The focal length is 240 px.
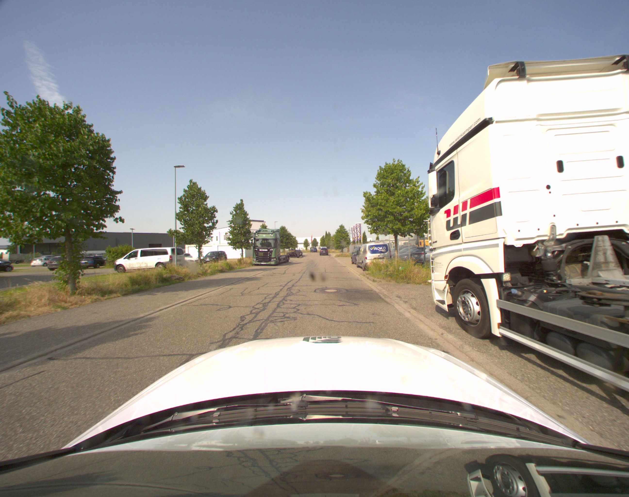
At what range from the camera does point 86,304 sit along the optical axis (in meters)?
6.95

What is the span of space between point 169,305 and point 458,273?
7.60m

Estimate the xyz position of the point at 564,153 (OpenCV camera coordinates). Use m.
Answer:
(3.33, -1.26, 3.19)

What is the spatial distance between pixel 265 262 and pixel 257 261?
799mm

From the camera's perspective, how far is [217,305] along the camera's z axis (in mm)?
6703

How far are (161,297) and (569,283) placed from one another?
994 cm

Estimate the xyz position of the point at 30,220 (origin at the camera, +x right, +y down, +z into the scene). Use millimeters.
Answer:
(-7971, -722, 6496)

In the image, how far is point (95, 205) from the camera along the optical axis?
745 centimetres

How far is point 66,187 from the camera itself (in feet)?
24.4

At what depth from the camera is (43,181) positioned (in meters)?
6.13

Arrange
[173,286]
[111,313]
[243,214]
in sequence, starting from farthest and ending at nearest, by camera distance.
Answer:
1. [243,214]
2. [173,286]
3. [111,313]

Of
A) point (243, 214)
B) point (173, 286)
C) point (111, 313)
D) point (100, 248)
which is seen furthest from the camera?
point (100, 248)

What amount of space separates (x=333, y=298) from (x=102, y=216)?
8080 mm

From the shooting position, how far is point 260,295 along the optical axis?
25.8 feet

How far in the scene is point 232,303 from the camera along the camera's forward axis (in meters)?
6.85

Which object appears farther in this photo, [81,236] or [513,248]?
[81,236]

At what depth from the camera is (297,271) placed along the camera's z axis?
16126 mm

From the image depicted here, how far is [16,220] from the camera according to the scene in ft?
22.6

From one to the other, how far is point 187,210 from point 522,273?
51.7ft

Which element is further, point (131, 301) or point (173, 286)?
point (173, 286)

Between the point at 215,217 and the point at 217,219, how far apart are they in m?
0.43

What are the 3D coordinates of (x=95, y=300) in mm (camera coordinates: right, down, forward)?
(-7020, 1664, 7383)

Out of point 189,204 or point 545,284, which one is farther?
point 189,204
